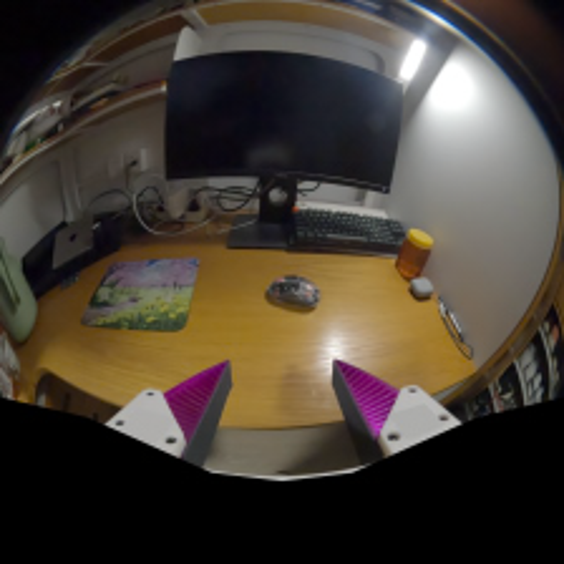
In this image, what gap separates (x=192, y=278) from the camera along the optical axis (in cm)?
44.5

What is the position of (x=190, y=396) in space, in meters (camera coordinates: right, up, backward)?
(-0.051, -0.064, -0.101)

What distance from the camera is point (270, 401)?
0.272m

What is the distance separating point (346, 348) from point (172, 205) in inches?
23.28

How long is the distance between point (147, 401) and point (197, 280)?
0.382m

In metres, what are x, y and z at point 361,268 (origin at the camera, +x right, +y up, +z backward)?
(0.199, 0.033, -0.532)

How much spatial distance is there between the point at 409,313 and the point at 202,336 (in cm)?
42.1

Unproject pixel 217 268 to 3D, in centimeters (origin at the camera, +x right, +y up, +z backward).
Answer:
(-14.6, 2.9, -48.3)

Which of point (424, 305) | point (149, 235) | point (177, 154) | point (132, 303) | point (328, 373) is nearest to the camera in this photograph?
point (328, 373)

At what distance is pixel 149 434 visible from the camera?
6.0cm

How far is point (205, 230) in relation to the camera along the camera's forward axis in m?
0.610

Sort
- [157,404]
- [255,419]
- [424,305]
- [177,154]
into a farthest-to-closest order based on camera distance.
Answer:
[424,305]
[177,154]
[255,419]
[157,404]

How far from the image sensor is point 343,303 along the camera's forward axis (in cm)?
43.3

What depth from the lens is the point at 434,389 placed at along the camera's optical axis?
283 millimetres

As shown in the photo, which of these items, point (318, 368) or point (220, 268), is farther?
point (220, 268)

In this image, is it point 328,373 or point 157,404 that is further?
point 328,373

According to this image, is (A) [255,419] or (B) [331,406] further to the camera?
(B) [331,406]

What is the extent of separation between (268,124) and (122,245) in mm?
522

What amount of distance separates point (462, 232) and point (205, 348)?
59.1cm

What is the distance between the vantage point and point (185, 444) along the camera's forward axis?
6.3 centimetres

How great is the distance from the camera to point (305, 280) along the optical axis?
1.402 ft

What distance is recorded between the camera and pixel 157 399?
0.089 meters
